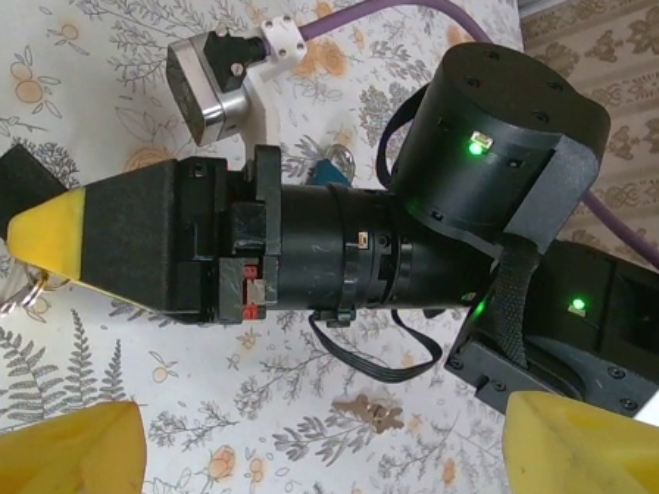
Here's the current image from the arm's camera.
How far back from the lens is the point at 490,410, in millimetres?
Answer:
578
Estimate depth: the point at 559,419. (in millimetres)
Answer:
82
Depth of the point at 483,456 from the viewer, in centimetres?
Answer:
55.5
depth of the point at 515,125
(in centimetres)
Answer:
19.2
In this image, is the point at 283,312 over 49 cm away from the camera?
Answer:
Nope
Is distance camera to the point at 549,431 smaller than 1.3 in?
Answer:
Nope
